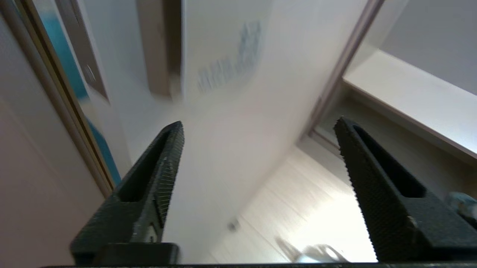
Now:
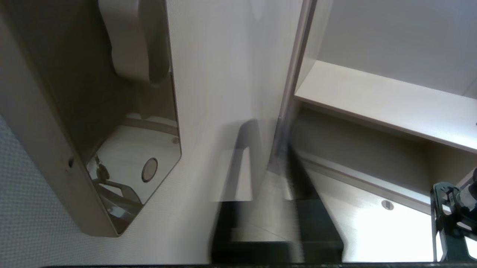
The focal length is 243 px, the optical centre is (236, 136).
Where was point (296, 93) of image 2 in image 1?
[345, 77]
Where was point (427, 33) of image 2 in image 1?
out of view
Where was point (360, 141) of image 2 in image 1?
[399, 145]
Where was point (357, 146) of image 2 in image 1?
[393, 148]
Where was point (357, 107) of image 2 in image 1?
[405, 106]
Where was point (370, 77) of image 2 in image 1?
[432, 81]
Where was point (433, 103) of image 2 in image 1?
out of view
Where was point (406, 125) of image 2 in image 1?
[451, 137]
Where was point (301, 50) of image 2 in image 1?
[362, 33]
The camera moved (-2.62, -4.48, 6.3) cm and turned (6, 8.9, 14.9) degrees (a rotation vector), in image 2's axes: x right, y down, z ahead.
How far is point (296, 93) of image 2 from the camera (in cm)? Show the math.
Same point in image 1: (345, 77)
Lens distortion: small
With the camera's turn undone = (345, 77) rotated by (-6, -8.9, -14.9) degrees = (287, 86)
Shift in x = 287 - 296 = -9 px, too small to triangulate
Depth ≈ 107.6 cm
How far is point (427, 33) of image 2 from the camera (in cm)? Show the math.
Same point in image 1: out of view, so can't triangulate
Depth ≈ 111.1 cm
